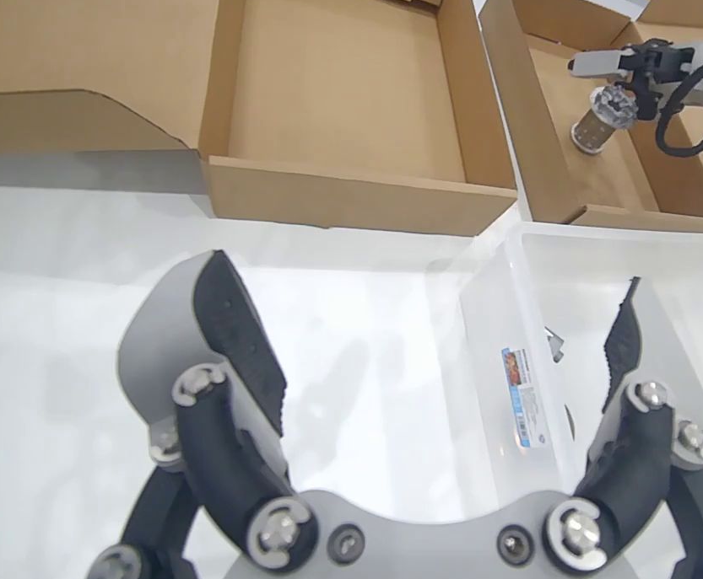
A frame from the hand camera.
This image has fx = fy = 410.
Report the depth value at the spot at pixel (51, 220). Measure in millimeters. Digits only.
276
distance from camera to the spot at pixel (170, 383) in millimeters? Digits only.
88
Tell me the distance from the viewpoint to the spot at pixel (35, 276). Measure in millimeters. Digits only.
263
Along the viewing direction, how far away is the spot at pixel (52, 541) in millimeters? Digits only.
221
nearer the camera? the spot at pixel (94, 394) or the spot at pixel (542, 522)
spot at pixel (542, 522)
